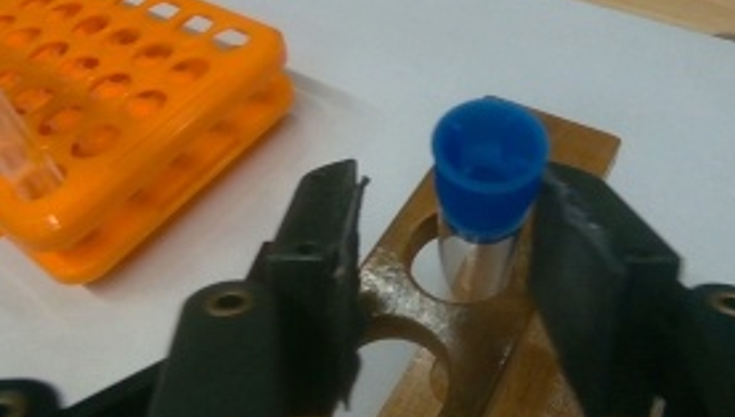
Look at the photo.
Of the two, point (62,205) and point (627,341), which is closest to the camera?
Point (627,341)

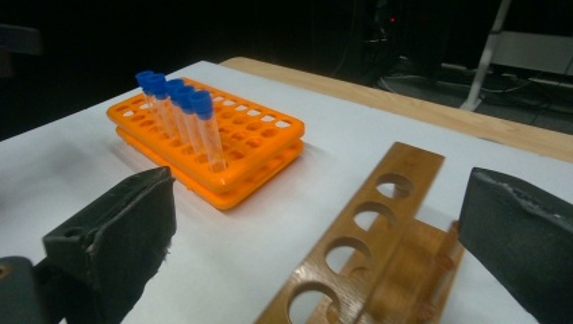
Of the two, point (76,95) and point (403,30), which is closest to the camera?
Point (76,95)

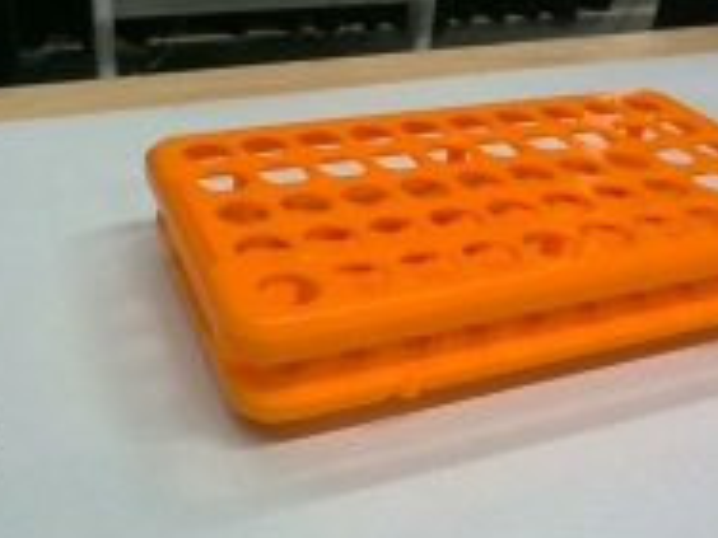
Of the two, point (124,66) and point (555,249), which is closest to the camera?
Point (555,249)

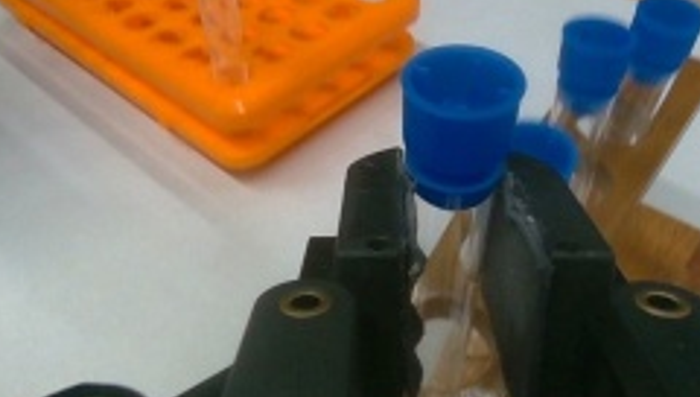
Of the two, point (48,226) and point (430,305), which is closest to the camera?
Point (430,305)

